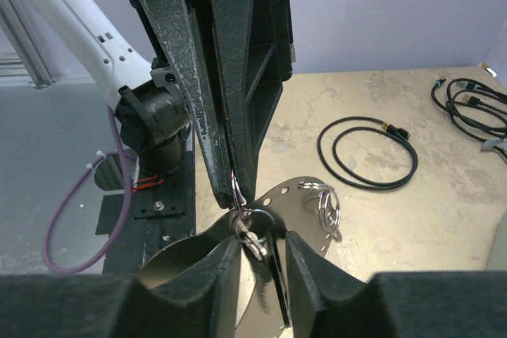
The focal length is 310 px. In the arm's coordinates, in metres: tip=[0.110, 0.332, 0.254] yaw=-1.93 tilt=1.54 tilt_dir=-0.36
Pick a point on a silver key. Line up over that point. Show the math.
Silver key: pixel (251, 241)
Where the gripper would land: below the picture
Error right in the picture ≈ -0.006 m
Error up in the picture ≈ -0.016 m (measured parallel to the ground, though from here the point appears above the landing spot)
Picture right, in the arm's axes = (cos(yaw), sin(yaw)) = (cos(-1.93), sin(-1.93)) = (-0.352, -0.936)
Picture up, in the arm's axes = (-sin(yaw), cos(yaw)) = (0.936, -0.352)
Move = error right * picture right + error up * picture up = -0.006 * (-0.352, -0.936) + (-0.016) * (0.936, -0.352) = (-0.013, 0.011) m
Target = tip + move = (0.110, 0.332) + (-0.013, 0.011) = (0.097, 0.343) m
Length of the move = sqrt((-0.013)^2 + 0.011^2) = 0.017 m
Lined up already (within 0.02 m)? 0.017 < 0.02, so yes
